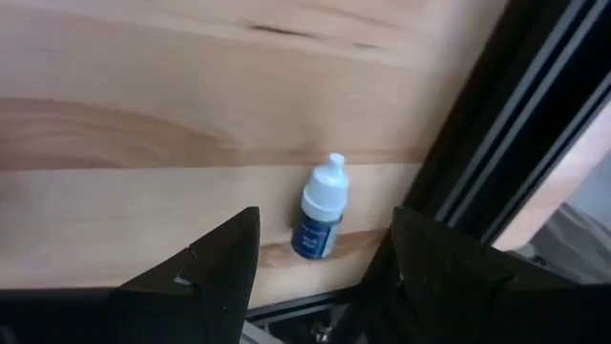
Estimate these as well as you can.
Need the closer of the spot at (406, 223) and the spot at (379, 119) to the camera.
Looks like the spot at (406, 223).
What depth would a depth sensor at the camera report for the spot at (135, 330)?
Close to 3.9 cm.
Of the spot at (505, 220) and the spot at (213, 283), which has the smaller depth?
Looks like the spot at (213, 283).
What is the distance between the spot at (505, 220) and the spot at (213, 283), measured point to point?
Approximately 18.2 cm.
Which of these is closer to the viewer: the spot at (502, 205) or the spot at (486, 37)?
The spot at (486, 37) is nearer the lens.
